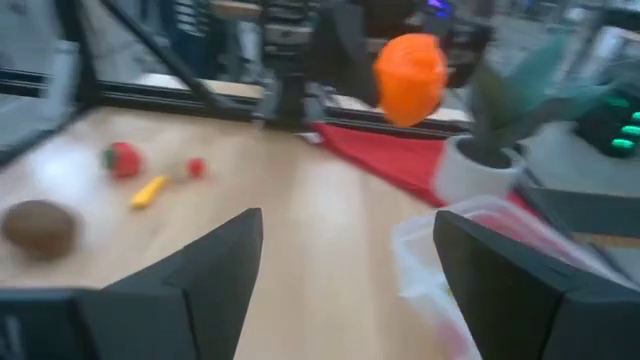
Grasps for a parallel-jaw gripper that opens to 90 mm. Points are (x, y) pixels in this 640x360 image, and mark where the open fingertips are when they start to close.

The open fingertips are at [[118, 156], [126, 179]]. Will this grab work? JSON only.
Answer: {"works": true}

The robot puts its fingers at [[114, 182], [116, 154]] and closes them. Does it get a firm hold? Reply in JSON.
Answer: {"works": true}

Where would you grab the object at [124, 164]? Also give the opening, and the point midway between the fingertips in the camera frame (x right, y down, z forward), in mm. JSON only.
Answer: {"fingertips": [[86, 167], [159, 164]], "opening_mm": 88, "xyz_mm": [-259, -14, 428]}

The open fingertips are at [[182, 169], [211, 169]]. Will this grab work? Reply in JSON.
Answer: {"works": true}

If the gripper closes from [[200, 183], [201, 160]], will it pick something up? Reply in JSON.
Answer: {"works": true}

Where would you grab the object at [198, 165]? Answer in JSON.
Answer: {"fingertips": [[173, 176], [218, 165]]}

